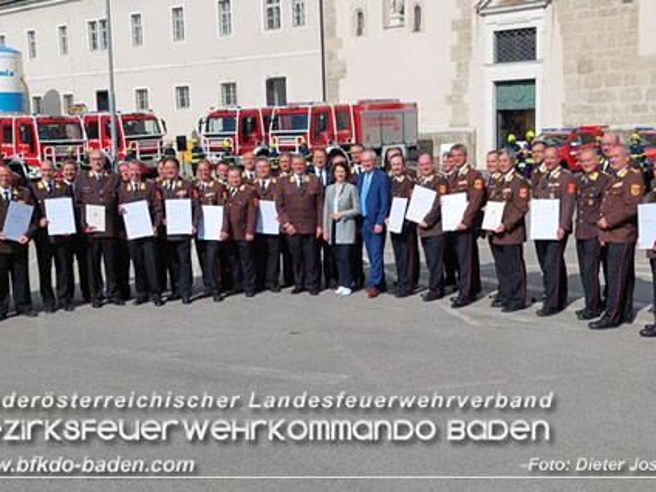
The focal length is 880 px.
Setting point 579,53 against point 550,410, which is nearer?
point 550,410

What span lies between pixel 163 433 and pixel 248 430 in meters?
0.57

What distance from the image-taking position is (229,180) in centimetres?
1062

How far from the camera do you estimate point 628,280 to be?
867 centimetres

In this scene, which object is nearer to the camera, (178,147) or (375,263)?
(375,263)

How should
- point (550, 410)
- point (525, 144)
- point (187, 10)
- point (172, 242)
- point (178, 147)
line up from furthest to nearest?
point (187, 10), point (178, 147), point (525, 144), point (172, 242), point (550, 410)

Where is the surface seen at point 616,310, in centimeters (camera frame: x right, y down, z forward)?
(278, 62, 856)

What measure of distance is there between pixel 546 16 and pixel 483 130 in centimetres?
468

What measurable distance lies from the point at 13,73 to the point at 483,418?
37319 millimetres

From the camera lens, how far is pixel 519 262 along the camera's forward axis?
9528 mm

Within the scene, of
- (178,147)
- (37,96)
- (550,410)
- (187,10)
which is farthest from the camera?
(37,96)

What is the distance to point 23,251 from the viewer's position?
9.65 meters

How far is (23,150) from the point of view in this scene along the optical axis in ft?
91.5

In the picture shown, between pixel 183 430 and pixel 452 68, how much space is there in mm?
28902

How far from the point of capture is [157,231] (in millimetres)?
10204

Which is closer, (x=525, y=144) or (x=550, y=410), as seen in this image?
(x=550, y=410)

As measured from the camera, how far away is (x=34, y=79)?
47965mm

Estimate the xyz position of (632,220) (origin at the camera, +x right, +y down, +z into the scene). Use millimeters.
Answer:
(2917, -245, 8514)

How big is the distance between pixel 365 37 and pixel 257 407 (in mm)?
30292

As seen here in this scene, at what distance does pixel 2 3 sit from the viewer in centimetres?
4771

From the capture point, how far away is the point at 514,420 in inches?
236

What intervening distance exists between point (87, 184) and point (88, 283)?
1.21 meters

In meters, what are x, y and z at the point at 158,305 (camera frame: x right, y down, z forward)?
(-1.97, 0.69, 10.20)
